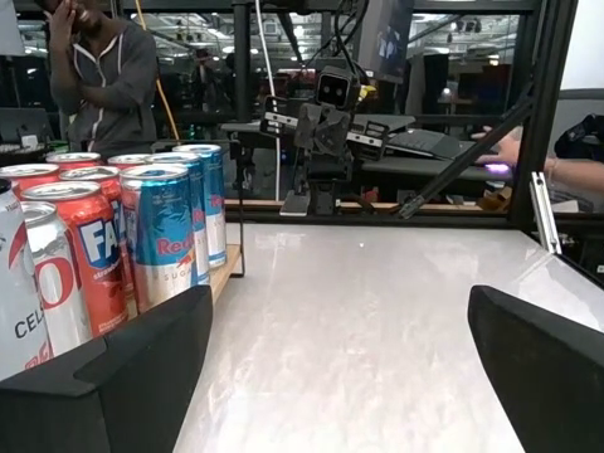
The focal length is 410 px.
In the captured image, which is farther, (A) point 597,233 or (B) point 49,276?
(A) point 597,233

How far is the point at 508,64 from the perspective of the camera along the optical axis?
3290mm

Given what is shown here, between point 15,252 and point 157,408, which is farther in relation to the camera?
point 15,252

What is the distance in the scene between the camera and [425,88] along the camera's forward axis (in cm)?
338.3

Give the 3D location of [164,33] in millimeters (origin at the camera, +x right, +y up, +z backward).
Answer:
(-1062, 1488, -3131)

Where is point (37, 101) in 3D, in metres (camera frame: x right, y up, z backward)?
(-2.023, 0.956, -3.085)

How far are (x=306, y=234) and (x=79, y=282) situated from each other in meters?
0.46

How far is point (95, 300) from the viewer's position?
0.30 meters

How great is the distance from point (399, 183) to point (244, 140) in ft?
1.50

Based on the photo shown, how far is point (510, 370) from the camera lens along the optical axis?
0.09 m

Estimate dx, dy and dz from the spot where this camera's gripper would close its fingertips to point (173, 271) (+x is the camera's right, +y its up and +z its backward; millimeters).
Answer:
(-111, -15, -211)

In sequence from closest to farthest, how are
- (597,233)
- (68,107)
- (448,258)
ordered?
(448,258), (597,233), (68,107)

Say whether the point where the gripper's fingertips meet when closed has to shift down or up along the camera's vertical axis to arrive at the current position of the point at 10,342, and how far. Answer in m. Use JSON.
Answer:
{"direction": "down", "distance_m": 0.026}

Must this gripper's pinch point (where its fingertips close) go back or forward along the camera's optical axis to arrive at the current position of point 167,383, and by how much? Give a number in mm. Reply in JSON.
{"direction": "back", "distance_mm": 29}

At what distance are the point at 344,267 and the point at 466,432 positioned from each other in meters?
0.30

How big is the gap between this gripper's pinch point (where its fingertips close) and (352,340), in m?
0.32

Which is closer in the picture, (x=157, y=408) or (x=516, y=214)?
(x=157, y=408)

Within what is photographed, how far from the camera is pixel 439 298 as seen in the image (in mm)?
493

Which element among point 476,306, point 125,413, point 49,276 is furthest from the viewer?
point 49,276

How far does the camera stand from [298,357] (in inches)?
15.03

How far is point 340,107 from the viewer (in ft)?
1.89

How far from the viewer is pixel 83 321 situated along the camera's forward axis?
0.865ft

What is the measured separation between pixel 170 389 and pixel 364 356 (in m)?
0.33

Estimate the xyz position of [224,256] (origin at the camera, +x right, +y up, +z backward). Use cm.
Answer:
(-9.0, -3.4, -47.2)

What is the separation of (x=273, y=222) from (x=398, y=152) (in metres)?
0.52

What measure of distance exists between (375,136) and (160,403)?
22.06 inches

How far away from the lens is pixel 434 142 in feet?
3.96
